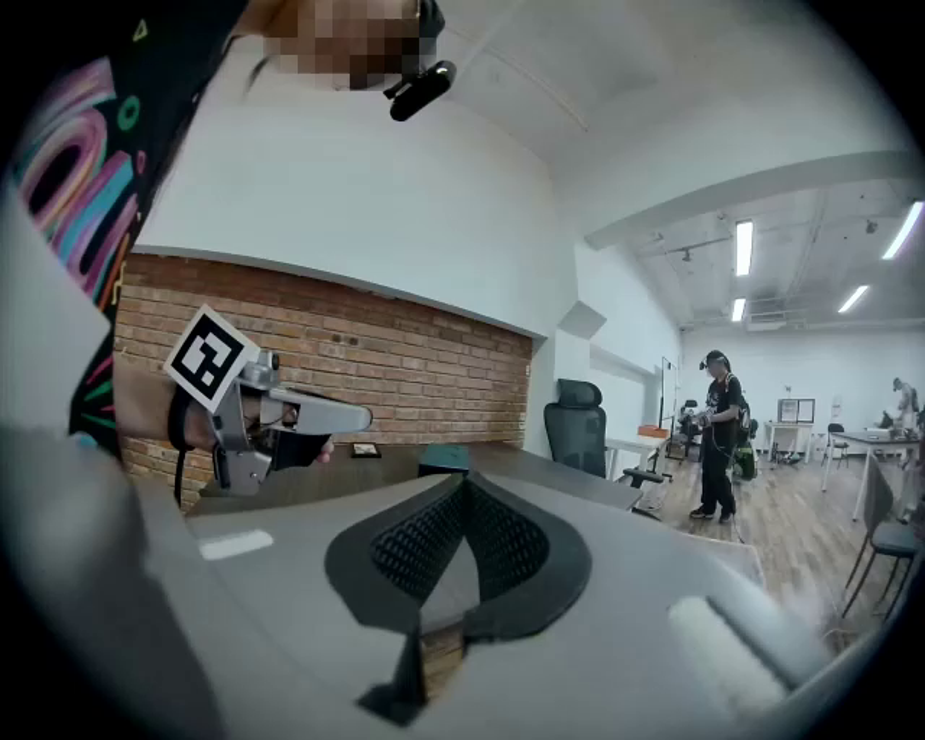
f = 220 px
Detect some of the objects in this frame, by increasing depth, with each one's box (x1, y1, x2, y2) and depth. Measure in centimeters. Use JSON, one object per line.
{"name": "black office chair", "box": [543, 379, 607, 477], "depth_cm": 115.2}
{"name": "white table", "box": [606, 435, 669, 481], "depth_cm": 129.1}

